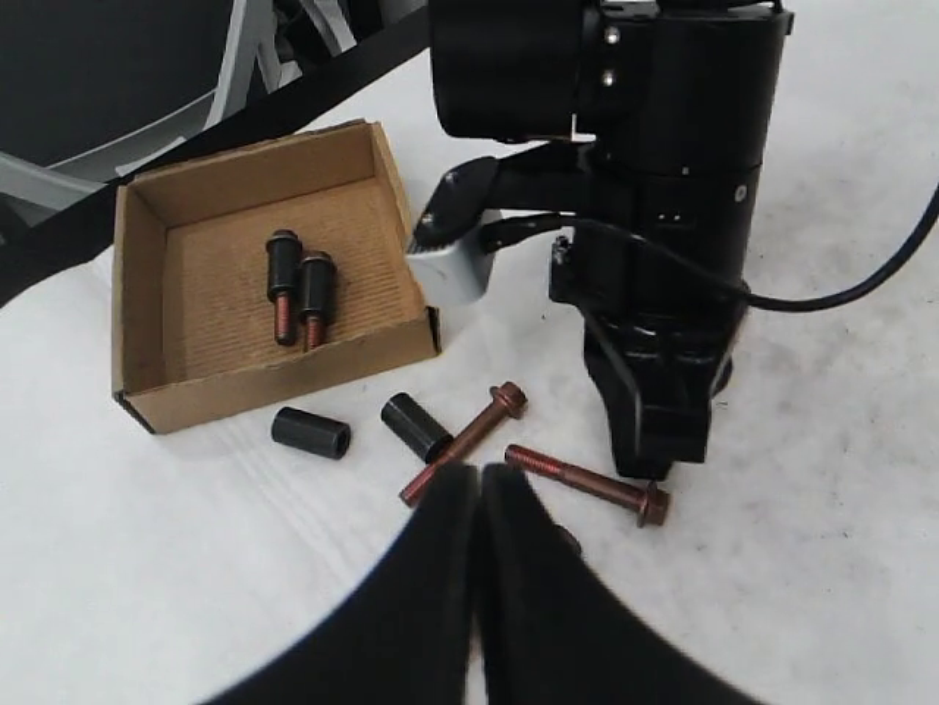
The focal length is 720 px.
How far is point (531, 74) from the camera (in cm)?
22.0
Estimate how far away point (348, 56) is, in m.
0.560
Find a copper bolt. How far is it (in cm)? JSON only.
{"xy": [509, 400], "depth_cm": 33.8}
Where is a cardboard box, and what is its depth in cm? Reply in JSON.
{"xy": [197, 353], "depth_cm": 38.7}
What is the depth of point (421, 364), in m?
0.372
